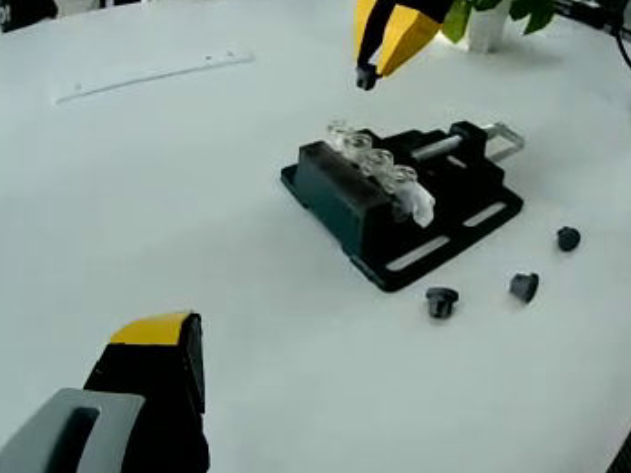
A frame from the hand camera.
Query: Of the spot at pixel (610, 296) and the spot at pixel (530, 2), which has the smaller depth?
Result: the spot at pixel (610, 296)
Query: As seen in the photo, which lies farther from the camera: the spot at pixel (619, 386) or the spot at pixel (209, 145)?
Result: the spot at pixel (209, 145)
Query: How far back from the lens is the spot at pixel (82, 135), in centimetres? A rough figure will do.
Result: 34 cm
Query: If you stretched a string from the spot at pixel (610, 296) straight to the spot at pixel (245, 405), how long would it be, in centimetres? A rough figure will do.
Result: 24 cm
